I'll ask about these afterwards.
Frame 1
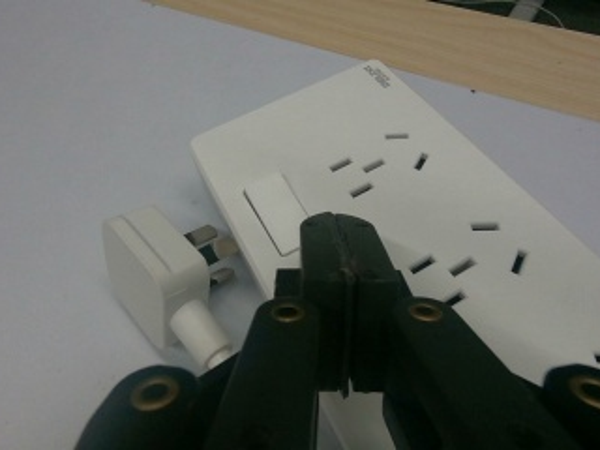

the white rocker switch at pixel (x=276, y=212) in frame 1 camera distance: 12.8 cm.
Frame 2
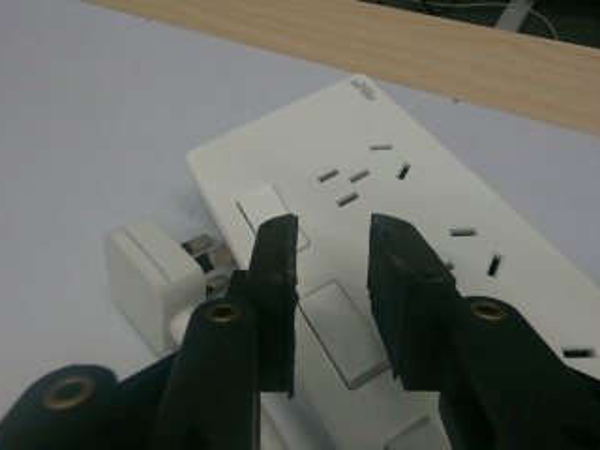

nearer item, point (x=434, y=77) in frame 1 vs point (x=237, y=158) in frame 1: Point (x=237, y=158) in frame 1.
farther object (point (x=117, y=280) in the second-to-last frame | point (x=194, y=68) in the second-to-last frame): Point (x=194, y=68) in the second-to-last frame.
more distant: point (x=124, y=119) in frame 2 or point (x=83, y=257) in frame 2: Point (x=124, y=119) in frame 2.
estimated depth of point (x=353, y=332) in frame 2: 11.3 cm.
